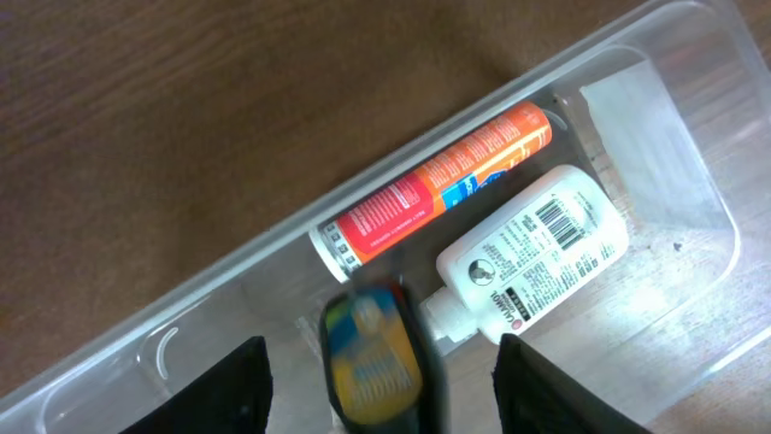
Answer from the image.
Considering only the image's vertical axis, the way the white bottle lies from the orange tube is down.
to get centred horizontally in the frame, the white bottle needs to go left.
